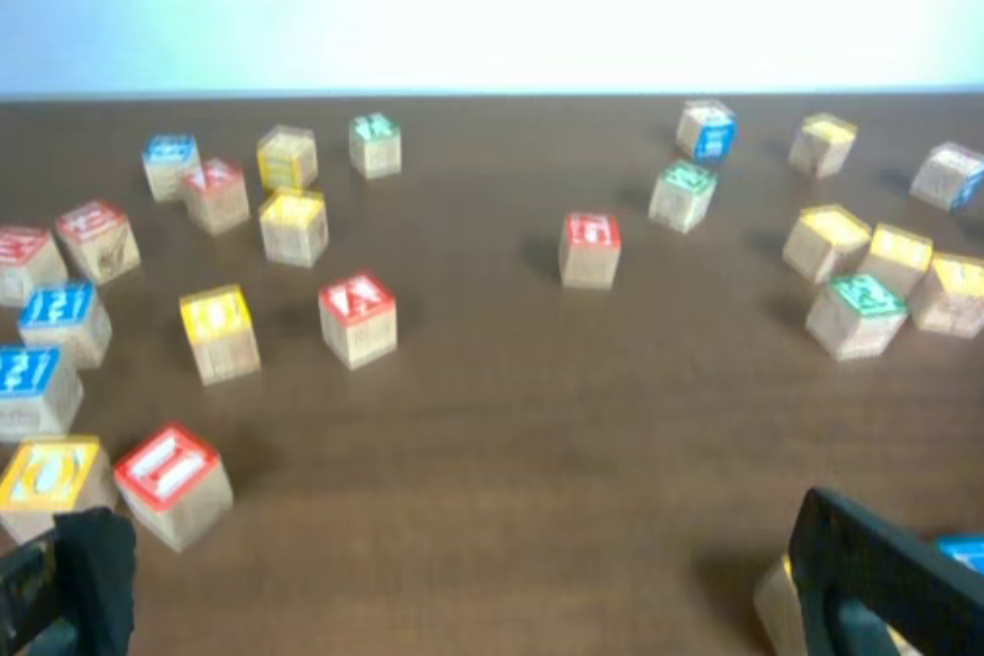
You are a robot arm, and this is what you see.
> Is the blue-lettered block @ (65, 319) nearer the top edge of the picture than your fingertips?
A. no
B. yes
B. yes
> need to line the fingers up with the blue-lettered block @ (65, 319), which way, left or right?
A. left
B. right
A. left
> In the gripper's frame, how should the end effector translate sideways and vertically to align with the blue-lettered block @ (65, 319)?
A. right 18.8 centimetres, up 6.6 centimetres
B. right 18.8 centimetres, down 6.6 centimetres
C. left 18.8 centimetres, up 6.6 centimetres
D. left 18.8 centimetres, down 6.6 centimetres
D. left 18.8 centimetres, down 6.6 centimetres
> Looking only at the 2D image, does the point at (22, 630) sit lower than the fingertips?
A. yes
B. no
A. yes
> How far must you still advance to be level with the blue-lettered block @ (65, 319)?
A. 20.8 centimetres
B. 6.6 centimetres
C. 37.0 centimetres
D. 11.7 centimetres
A. 20.8 centimetres
